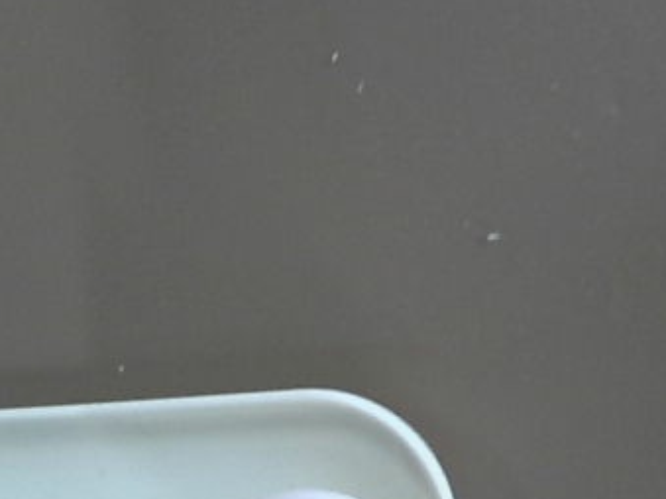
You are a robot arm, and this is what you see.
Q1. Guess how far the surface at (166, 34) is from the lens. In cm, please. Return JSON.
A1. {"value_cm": 24.7}

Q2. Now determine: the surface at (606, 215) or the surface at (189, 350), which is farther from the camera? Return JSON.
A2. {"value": "surface at (189, 350)"}

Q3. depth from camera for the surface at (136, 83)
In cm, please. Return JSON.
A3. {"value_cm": 25.0}

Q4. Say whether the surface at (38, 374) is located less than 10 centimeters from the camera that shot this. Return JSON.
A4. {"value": false}

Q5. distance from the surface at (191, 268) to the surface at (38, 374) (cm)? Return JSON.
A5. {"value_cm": 5.6}

